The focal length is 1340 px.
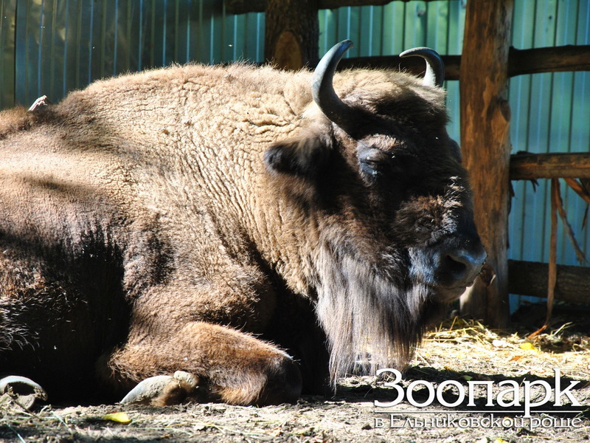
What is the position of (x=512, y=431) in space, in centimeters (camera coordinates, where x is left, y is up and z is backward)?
(-97, -93, -595)

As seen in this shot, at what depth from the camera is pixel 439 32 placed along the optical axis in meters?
15.4

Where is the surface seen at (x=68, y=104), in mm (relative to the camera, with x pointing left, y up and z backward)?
(1364, 705, -8070)

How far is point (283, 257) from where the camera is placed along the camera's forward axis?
7430 millimetres

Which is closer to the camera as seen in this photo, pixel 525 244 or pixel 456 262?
pixel 456 262

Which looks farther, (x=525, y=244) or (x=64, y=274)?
(x=525, y=244)

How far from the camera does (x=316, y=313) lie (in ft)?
24.8

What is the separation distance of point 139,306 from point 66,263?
43cm

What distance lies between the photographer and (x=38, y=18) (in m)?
12.4

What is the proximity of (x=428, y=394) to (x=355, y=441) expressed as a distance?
7.87ft

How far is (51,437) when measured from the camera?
16.0ft

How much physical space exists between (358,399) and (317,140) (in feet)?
4.75

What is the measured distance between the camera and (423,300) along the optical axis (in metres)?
7.02

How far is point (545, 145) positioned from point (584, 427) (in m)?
9.54

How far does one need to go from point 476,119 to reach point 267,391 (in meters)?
6.51

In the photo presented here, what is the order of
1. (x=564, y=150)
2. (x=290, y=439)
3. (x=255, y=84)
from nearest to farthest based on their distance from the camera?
(x=290, y=439) → (x=255, y=84) → (x=564, y=150)

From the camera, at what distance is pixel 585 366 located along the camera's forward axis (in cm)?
998

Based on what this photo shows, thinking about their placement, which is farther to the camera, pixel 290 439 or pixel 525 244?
pixel 525 244

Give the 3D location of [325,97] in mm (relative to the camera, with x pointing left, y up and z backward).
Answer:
(-160, 650, -7000)

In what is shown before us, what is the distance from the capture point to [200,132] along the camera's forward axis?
25.4 feet

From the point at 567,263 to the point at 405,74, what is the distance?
25.7 ft

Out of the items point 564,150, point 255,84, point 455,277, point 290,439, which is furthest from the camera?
point 564,150

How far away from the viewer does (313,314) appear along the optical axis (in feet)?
25.1
